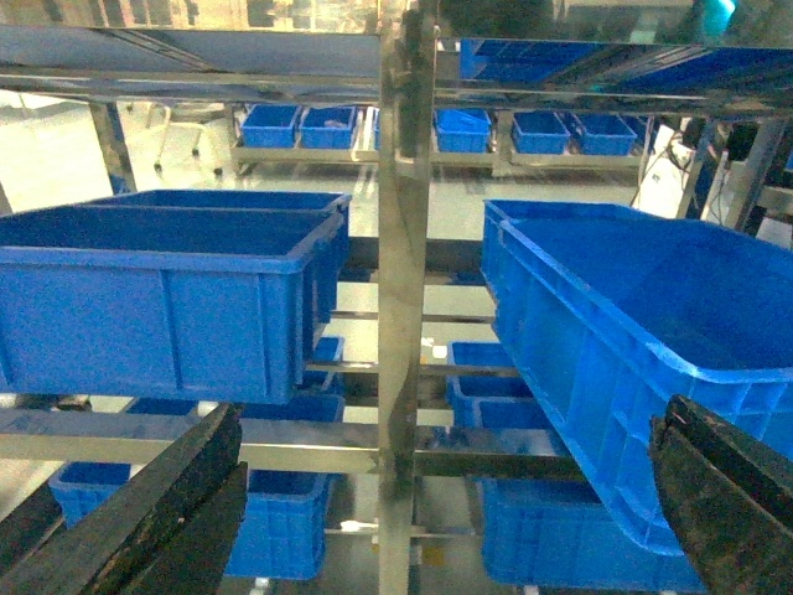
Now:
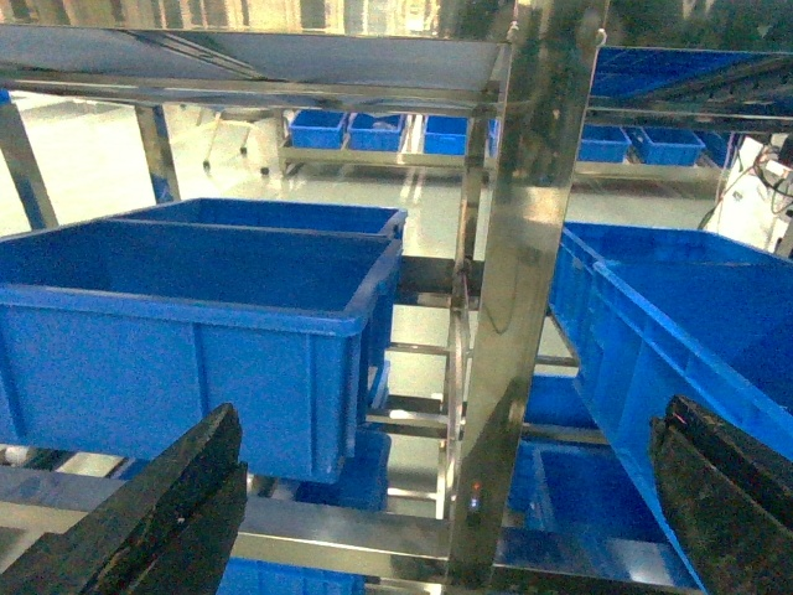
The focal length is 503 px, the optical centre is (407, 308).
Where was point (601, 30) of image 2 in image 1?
[436, 26]
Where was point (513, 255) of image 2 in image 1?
[398, 188]
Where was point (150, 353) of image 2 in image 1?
[125, 299]
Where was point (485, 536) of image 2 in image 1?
[405, 424]
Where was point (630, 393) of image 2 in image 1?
[526, 320]
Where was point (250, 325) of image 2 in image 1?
[209, 268]
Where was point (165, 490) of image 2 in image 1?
on the gripper
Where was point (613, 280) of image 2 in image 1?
[513, 232]
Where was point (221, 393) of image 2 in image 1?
[188, 332]
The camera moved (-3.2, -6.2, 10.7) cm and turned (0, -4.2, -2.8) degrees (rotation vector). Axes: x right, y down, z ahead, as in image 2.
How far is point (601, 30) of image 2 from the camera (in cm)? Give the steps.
Match in image 1: (436, 26)
Lens distortion: small
Corrected for the turn = (436, 26) rotated by (0, 4.2, 2.8) degrees = (487, 26)
Disparity in x = 487 - 601 = -114 px
Pixels from centre = 487 - 407 = 80 px
Depth = (focal length * move right - pixels from centre * move ahead) / disparity = (503 * (-3.2) - 80 * 10.7) / (-114) = (-1609.6 - 856) / (-114) = -2465.6 / (-114) = 21.6 cm
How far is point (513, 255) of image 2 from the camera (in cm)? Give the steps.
Match in image 1: (398, 188)
Lens distortion: small
Corrected for the turn = (398, 188) rotated by (0, 4.2, 2.8) degrees = (441, 188)
Disparity in x = 441 - 513 = -72 px
Pixels from centre = 441 - 407 = 34 px
Depth = (focal length * move right - pixels from centre * move ahead) / disparity = (503 * (-3.2) - 34 * 10.7) / (-72) = (-1609.6 - 363.8) / (-72) = -1973.4 / (-72) = 27.4 cm
